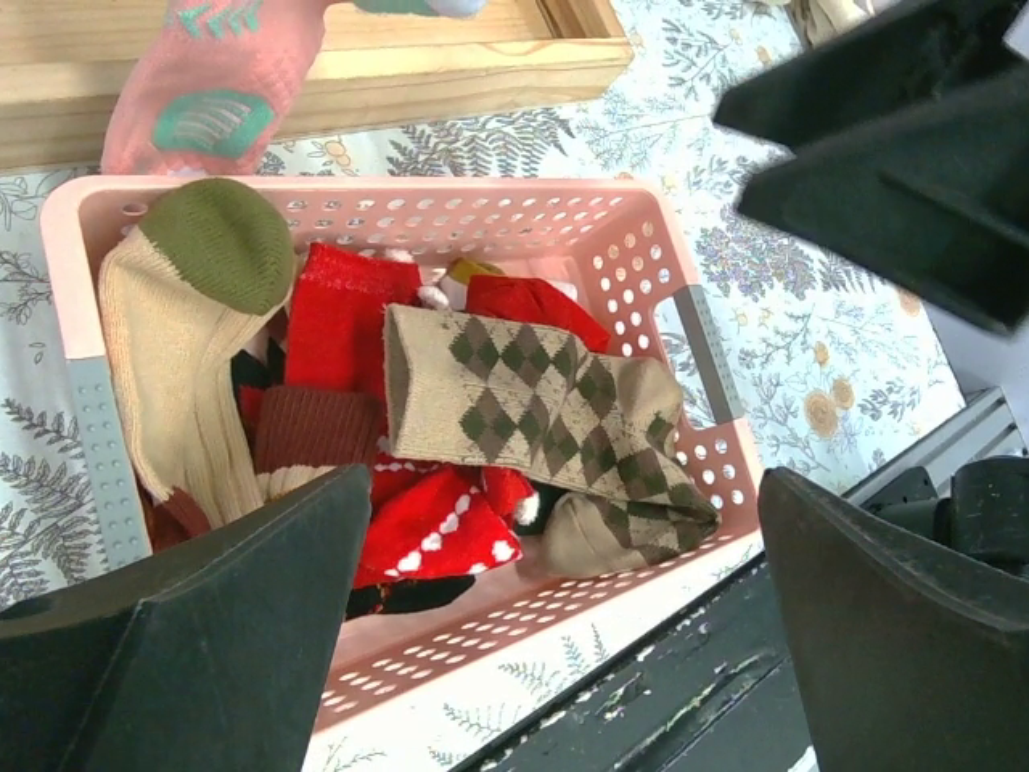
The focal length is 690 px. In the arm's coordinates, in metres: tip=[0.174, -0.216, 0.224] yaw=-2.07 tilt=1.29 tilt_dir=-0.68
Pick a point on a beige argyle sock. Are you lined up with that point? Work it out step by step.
Beige argyle sock: pixel (534, 402)
Where the gripper would land if it went straight down: (322, 571)
Gap right in the picture ≈ 0.065 m
Gap up in the picture ≈ 0.071 m
Picture right, in the arm's axes = (cos(yaw), sin(yaw)) = (cos(-2.07), sin(-2.07)) = (-0.479, -0.878)
Picture up, in the arm's axes = (-sin(yaw), cos(yaw)) = (0.878, -0.479)
Move = gap right × picture right + gap up × picture up = 0.065 × (-0.479, -0.878) + 0.071 × (0.878, -0.479) = (0.031, -0.091) m
Target = tip + move = (0.174, -0.216) + (0.031, -0.091) = (0.205, -0.307) m
Distance to move = √(0.031² + (-0.091)²) = 0.096 m
Lined up (within 0.02 m)? 0.096 ≥ 0.02, so no
